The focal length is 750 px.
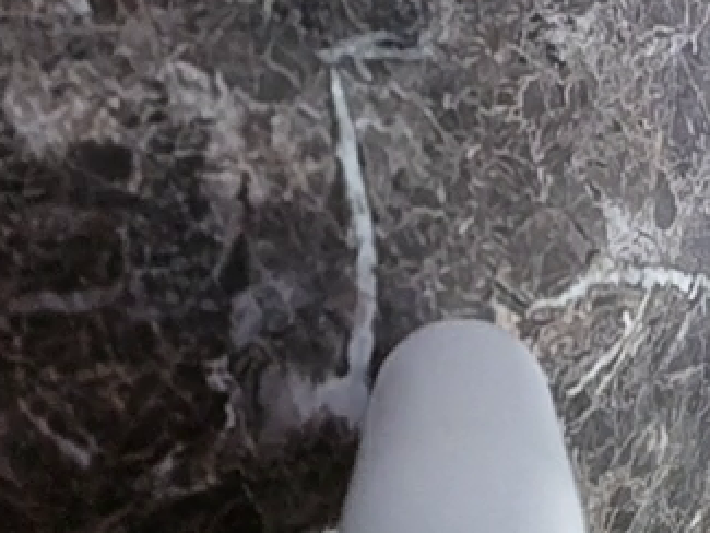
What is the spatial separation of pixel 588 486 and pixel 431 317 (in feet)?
0.24

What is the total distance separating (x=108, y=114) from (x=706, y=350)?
205 millimetres

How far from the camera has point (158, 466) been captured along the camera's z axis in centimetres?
8.7

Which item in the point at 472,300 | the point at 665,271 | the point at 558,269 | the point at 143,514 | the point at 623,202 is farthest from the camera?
the point at 665,271

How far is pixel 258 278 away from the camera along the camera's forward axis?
97mm

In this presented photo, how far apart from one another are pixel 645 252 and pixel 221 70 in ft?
0.43

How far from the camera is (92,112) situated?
79 mm

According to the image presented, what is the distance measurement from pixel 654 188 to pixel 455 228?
8.8 cm

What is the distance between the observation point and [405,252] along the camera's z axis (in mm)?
117

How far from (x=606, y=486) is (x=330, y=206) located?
0.365ft

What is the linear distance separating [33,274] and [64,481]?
0.91 inches

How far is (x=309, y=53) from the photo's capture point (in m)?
0.10

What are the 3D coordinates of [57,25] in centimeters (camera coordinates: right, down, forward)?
(-3.3, -2.5, 7.5)

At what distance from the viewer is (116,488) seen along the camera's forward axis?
8.3 cm

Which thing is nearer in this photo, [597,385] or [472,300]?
[472,300]

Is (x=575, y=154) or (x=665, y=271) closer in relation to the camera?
(x=575, y=154)

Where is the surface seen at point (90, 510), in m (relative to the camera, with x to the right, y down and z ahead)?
(-0.031, 0.028, 0.080)

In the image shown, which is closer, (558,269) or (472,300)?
(472,300)

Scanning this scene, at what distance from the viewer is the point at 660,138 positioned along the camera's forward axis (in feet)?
0.63

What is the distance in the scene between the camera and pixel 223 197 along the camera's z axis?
0.304 ft

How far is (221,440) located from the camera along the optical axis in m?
0.09

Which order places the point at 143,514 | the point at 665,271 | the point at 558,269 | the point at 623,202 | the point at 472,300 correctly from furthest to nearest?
the point at 665,271 > the point at 623,202 > the point at 558,269 > the point at 472,300 > the point at 143,514

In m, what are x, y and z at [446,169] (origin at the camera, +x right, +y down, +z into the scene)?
(0.015, -0.016, 0.123)
